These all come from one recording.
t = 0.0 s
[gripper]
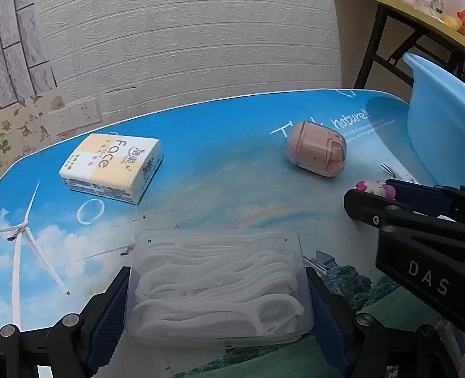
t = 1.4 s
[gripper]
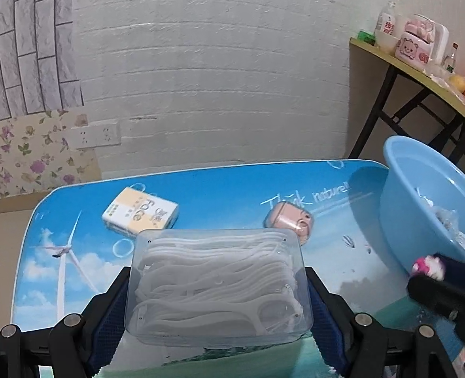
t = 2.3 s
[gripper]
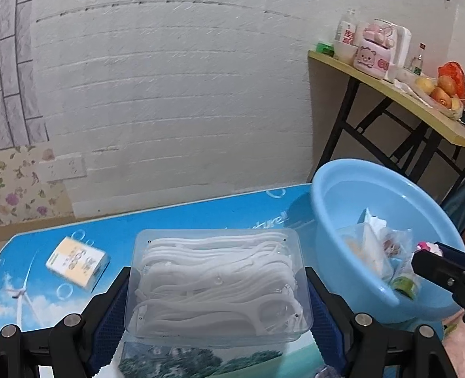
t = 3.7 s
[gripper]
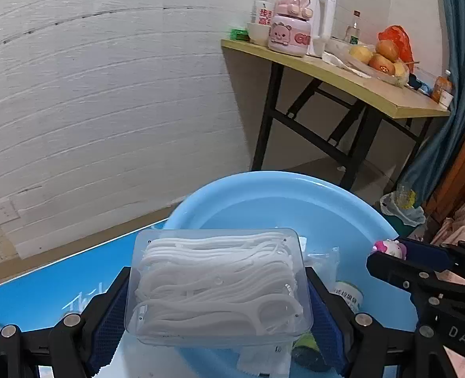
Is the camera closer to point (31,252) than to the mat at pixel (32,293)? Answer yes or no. No.
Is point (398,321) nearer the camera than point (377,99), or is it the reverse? Point (398,321).
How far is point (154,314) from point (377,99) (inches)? Around 18.1 inches.
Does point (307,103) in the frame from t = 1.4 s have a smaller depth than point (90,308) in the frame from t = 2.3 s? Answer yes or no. No.
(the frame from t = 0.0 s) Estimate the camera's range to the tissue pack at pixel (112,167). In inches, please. Around 5.5 inches.
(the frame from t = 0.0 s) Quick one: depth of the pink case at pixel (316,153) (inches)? Around 6.4 inches.
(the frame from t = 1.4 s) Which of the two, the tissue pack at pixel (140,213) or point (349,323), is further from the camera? The tissue pack at pixel (140,213).
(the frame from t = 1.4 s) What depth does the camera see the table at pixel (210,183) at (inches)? Around 11.6 inches.
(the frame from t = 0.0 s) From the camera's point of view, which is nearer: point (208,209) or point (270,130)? Point (208,209).
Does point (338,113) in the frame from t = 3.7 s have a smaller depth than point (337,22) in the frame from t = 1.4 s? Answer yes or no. No.
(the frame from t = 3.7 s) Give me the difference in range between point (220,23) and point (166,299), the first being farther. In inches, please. Around 21.9 inches.
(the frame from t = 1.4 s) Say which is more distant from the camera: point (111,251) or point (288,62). Point (288,62).
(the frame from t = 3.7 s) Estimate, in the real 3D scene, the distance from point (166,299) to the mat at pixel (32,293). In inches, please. Around 10.3 inches.
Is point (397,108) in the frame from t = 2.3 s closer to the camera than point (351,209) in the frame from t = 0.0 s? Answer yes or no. No.
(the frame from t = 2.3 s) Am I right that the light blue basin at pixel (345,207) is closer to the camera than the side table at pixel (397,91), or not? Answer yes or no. Yes.
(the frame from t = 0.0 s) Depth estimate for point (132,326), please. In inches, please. Around 3.3 inches.
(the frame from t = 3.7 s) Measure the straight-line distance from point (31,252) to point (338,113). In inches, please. Around 64.1 inches.
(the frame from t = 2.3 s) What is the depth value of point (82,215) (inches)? Around 33.8 inches.
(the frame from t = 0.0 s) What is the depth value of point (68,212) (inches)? Around 5.6 inches.
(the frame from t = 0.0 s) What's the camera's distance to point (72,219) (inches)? Around 5.4 inches.
